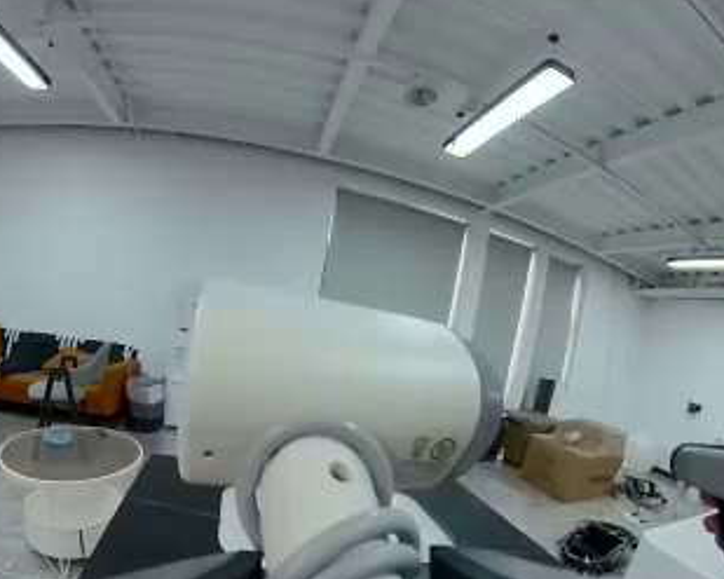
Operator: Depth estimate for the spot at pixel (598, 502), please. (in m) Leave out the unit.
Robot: 2.43
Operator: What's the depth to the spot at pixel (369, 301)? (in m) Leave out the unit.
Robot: 3.58
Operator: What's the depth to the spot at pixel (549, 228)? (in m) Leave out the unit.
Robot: 3.98
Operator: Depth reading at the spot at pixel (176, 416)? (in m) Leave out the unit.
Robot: 2.57
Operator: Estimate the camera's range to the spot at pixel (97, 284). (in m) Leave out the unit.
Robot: 2.71
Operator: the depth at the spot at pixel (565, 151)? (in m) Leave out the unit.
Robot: 2.75
